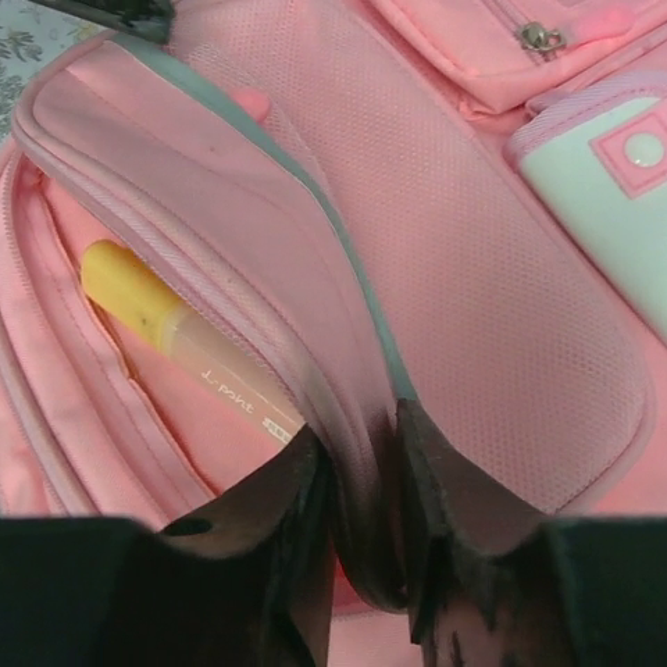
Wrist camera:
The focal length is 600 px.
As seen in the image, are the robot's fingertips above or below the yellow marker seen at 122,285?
Below
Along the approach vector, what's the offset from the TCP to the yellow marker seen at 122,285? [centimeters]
Around 5.1 centimeters
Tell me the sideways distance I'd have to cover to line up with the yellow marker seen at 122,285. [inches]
Left by 3.0 inches
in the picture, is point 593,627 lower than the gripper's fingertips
Yes
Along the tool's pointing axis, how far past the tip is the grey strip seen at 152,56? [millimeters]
Around 109 millimeters
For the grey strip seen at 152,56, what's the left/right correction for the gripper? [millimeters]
Left by 69 millimeters
